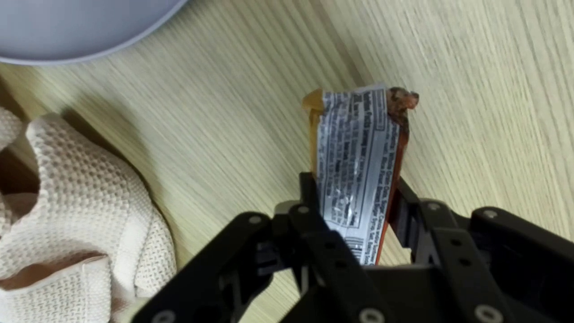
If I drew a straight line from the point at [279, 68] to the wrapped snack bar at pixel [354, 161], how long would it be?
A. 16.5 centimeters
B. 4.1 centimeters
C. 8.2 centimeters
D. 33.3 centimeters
C

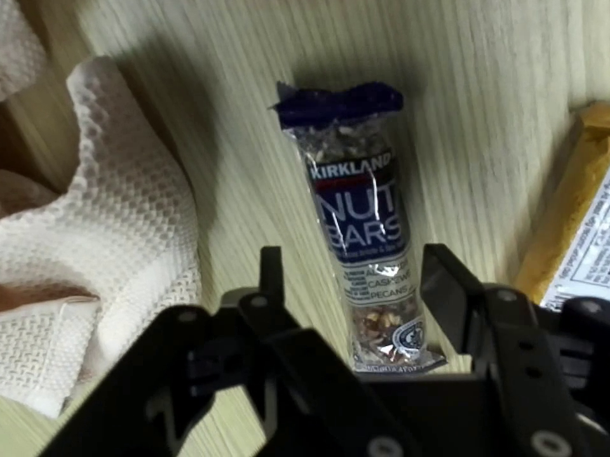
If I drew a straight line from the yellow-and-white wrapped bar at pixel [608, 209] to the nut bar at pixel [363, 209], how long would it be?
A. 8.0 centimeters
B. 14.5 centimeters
A

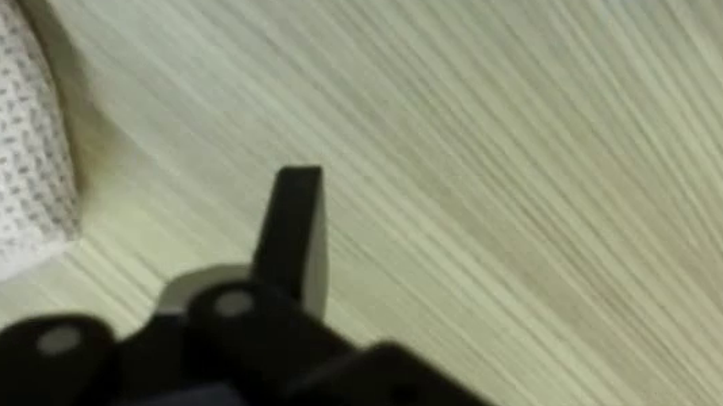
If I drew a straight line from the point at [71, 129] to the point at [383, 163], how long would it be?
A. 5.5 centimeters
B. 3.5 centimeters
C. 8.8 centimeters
C

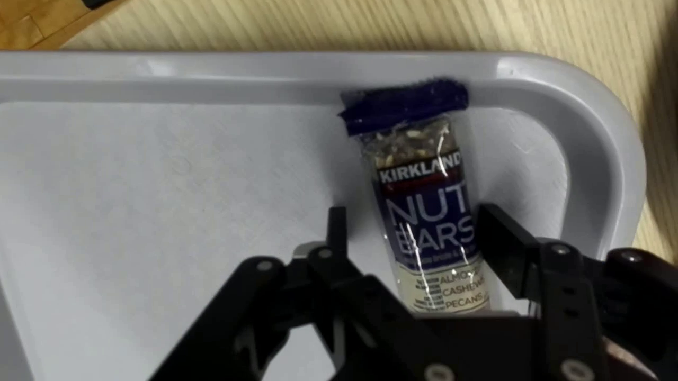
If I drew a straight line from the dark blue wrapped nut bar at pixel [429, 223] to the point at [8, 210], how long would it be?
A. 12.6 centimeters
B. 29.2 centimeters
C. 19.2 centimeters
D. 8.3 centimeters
C

